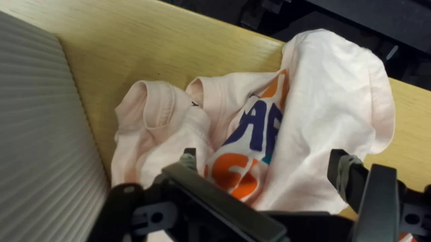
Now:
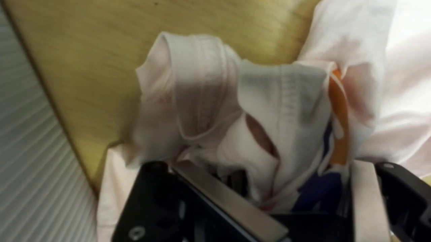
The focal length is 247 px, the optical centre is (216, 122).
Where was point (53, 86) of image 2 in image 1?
[96, 128]
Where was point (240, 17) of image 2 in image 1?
[208, 77]
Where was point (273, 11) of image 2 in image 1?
[225, 72]
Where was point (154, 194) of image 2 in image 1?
on the gripper
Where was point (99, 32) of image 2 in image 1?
[128, 92]
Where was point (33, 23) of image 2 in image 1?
[90, 90]
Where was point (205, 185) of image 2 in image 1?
on the gripper
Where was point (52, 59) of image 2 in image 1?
[98, 111]
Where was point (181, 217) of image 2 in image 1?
on the gripper
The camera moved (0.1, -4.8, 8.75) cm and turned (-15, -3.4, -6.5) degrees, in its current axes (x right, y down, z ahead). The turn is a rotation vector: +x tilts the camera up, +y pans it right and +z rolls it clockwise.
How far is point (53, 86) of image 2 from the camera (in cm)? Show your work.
Same point in image 1: (96, 128)
Lens distortion: small
Without the rotation = (96, 128) rotated by (15, 3.4, 6.5) degrees = (114, 50)
Disparity in x = 114 - 53 = 61 px
Pixels from centre = 114 - 216 = -102 px
Depth = (focal length * move right - pixels from centre * move ahead) / disparity = (247 * 0.1 - (-102) * 8.75) / 61 = (24.7 - (-892.5)) / 61 = 917.2 / 61 = 15.0 cm
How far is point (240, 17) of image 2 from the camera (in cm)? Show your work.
Same point in image 1: (208, 77)
Lens distortion: small
Without the rotation = (208, 77) rotated by (15, 3.4, 6.5) degrees = (232, 5)
Disparity in y = 5 - 17 = -12 px
Pixels from centre = 5 - 122 = -117 px
Depth = (focal length * move down - pixels from centre * move ahead) / disparity = (247 * (-4.8) - (-117) * 8.75) / (-12) = (-1185.6 - (-1023.75)) / (-12) = -161.85 / (-12) = 13.5 cm
